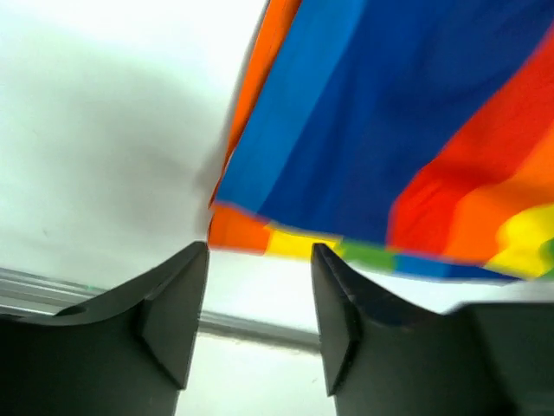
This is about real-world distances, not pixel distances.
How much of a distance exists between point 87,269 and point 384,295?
0.280 meters

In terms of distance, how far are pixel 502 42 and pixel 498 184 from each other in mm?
123

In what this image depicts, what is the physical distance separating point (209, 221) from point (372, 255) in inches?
6.04

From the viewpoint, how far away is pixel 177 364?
0.102m

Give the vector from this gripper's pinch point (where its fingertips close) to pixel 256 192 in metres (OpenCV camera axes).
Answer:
(-0.005, -0.030, 0.104)

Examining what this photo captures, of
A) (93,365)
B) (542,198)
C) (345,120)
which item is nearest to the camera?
(93,365)

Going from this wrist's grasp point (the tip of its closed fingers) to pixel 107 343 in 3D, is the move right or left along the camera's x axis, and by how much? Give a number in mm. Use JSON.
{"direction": "left", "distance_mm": 24}

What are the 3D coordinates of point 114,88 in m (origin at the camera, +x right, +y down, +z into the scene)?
(-0.103, -0.081, 0.222)

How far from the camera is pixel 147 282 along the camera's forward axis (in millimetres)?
96

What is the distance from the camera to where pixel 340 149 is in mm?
259

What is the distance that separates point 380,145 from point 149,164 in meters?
0.178

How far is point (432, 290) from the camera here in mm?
406

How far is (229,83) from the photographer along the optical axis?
235 millimetres

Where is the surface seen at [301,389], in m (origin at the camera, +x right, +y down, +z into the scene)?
(0.042, 0.238, 0.452)

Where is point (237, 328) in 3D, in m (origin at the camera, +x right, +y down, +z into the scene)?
(-0.036, 0.127, 0.370)

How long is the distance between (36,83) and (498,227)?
1.355 ft

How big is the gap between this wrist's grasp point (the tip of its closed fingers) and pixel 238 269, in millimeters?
182

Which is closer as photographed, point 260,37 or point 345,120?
point 260,37

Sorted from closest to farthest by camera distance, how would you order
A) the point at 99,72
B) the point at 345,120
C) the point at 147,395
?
1. the point at 147,395
2. the point at 99,72
3. the point at 345,120

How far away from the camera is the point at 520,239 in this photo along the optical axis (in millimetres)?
358

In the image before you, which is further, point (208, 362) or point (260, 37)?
point (208, 362)

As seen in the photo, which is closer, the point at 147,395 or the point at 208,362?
the point at 147,395

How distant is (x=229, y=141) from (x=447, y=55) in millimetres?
160

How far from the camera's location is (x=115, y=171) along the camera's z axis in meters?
0.251

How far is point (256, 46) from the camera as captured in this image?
21.9 centimetres

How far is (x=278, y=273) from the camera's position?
339 millimetres

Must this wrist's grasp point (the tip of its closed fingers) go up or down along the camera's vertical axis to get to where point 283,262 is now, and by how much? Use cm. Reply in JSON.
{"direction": "down", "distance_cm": 3.3}
